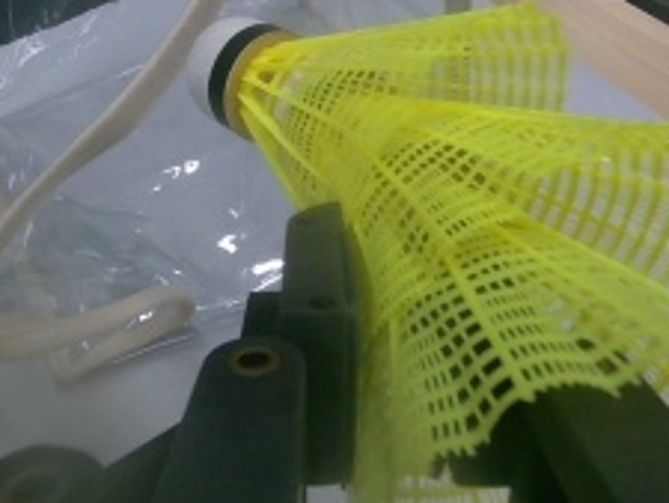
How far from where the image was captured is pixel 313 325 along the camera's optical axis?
75 mm

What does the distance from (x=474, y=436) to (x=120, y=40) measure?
0.443 meters

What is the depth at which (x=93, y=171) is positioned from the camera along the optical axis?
37.5cm

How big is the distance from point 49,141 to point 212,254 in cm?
14.4

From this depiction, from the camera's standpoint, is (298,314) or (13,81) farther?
(13,81)

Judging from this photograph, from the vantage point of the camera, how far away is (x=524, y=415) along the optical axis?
67mm

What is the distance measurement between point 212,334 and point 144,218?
0.279 feet

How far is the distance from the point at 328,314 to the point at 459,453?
2.1 cm

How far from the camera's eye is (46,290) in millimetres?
326

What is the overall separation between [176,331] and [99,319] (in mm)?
74

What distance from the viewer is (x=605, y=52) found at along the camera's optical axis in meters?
0.449

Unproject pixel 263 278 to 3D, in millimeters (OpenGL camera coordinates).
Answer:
(-36, -13, -324)

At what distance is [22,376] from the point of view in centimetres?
30.4

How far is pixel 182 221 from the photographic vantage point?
0.352 m

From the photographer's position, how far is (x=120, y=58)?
17.13 inches

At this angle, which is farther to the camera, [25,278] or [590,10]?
[590,10]

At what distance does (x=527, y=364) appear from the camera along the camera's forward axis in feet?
0.226

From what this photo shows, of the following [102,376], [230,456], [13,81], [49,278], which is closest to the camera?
[230,456]

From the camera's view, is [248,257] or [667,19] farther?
[667,19]

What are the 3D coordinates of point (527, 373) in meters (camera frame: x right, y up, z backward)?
(0.020, -0.013, -0.068)

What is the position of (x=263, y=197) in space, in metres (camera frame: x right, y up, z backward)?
(-0.040, 0.030, -0.358)

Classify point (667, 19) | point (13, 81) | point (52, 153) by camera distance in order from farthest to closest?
point (667, 19) → point (13, 81) → point (52, 153)
